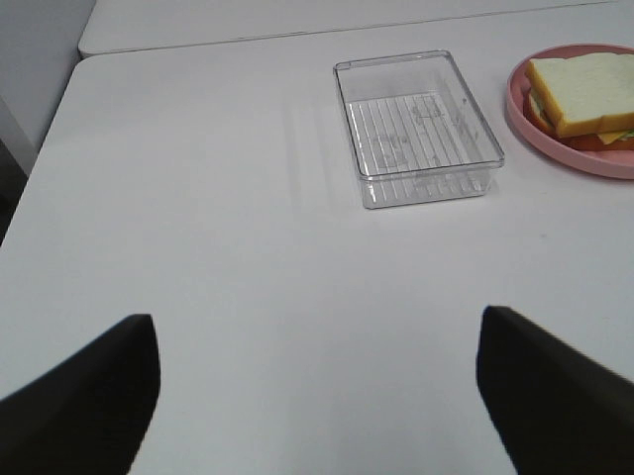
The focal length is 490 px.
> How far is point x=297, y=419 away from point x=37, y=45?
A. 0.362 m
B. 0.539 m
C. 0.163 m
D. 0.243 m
B
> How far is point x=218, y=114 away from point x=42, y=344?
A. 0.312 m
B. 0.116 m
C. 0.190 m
A
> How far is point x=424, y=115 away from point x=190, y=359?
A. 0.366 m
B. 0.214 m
A
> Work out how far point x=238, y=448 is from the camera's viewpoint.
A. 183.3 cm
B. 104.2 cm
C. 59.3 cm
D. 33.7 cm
D
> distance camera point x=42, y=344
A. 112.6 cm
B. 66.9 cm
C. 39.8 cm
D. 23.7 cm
C
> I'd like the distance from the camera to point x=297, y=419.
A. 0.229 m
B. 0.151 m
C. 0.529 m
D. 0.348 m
D
